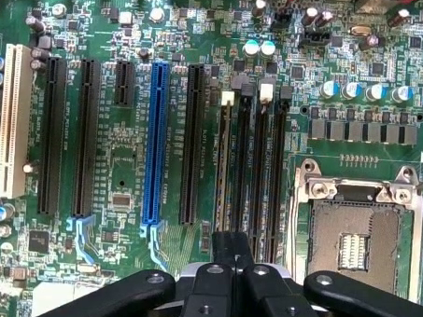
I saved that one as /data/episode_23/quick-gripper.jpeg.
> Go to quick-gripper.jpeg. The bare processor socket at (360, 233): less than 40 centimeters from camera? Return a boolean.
true
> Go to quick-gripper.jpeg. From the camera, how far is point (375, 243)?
21.3 centimeters
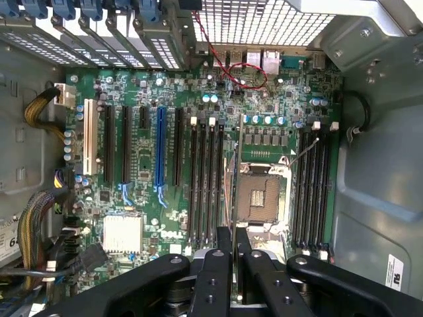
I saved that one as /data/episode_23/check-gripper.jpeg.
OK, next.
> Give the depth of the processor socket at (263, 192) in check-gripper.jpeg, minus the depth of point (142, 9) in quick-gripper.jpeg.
9.7 centimeters
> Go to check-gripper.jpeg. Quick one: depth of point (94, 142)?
29.9 centimeters
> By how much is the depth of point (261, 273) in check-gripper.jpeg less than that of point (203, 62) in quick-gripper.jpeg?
11.9 centimeters
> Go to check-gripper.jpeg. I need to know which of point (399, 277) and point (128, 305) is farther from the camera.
point (399, 277)
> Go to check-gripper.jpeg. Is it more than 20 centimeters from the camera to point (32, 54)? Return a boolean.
true
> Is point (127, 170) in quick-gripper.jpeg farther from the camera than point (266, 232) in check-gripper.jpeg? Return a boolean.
false
